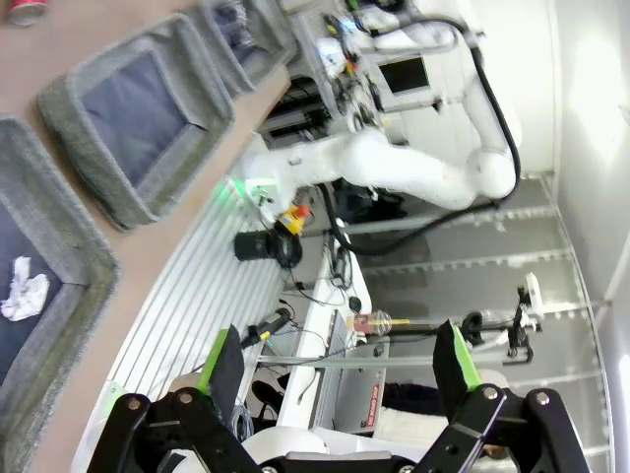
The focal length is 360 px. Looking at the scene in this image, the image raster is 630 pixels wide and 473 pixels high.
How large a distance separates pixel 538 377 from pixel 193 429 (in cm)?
287.2

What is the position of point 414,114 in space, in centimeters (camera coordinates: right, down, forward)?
(102.8, -134.9, 356.0)

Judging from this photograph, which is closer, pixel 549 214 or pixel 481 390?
pixel 481 390

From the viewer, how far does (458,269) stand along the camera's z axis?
307.7 cm

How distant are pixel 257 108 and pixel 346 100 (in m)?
1.384

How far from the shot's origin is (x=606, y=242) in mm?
2247

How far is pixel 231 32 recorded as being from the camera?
27.11 inches

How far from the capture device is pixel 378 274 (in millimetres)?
3338

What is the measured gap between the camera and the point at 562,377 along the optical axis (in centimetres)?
211.1

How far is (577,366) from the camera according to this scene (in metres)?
2.113

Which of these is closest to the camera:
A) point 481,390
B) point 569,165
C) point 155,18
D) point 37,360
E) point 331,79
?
point 481,390

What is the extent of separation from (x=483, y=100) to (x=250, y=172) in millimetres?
640

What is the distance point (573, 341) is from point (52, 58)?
3214 mm

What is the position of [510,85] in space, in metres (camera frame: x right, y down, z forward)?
(1.963, -1.597, 3.049)

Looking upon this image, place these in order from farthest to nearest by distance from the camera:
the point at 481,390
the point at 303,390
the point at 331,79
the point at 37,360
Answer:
1. the point at 331,79
2. the point at 303,390
3. the point at 37,360
4. the point at 481,390

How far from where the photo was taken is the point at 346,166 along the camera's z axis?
0.844 m

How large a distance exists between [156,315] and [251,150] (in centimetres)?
56.6

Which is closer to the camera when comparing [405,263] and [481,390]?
[481,390]

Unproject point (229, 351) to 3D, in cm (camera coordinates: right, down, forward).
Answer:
(-3.2, 4.0, 12.3)

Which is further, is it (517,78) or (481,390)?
(517,78)

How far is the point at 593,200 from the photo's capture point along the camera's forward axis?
2465 millimetres

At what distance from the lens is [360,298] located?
62.88 inches

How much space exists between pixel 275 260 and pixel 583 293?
9.093ft
